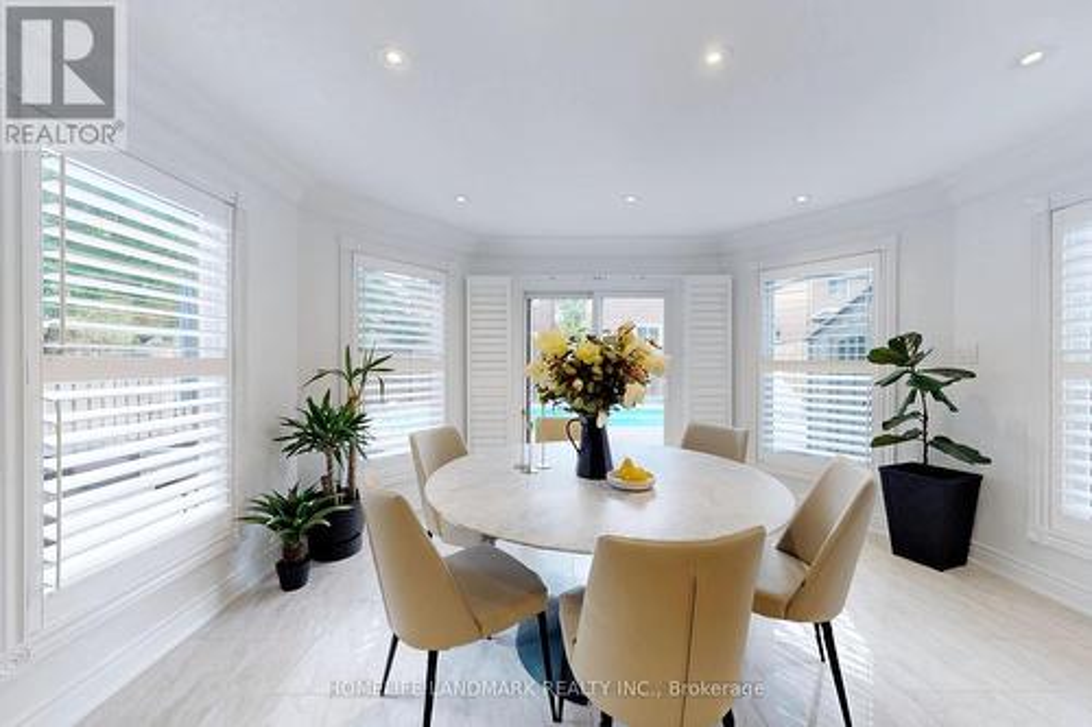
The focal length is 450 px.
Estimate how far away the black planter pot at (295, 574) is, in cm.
244.9
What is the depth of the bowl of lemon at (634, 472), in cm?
181.0
